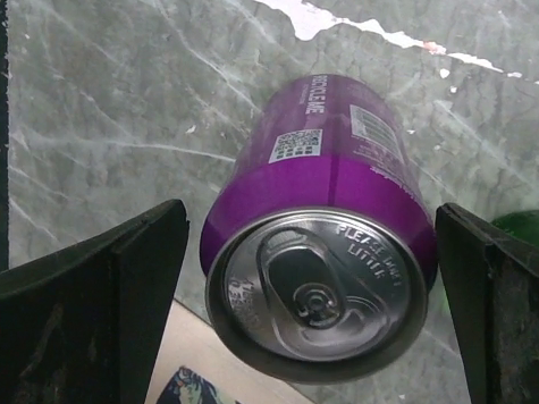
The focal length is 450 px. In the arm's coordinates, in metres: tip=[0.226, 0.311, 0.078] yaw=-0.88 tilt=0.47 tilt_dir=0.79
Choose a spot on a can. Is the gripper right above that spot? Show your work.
Can: at (320, 255)
Going straight down, the gripper lands at: (318, 206)
Error right in the image ≈ 0.004 m
Error up in the image ≈ 0.013 m (measured in the arm's xy plane; from this camera angle, the point appears below the landing spot)
Image right, in the arm's axes = (cos(yaw), sin(yaw)) = (cos(-0.88), sin(-0.88)) = (0.637, -0.771)
Image up, in the arm's axes = (-sin(yaw), cos(yaw)) = (0.771, 0.637)
Move = error right · image right + error up · image up = 0.004 · (0.637, -0.771) + 0.013 · (0.771, 0.637) = (0.013, 0.005) m
Goal = tip + move = (0.226, 0.311) + (0.013, 0.005) = (0.239, 0.316) m
Distance to move = √(0.013² + 0.005²) = 0.014 m
Lined up (within 0.02 m)? 0.014 < 0.02, so yes
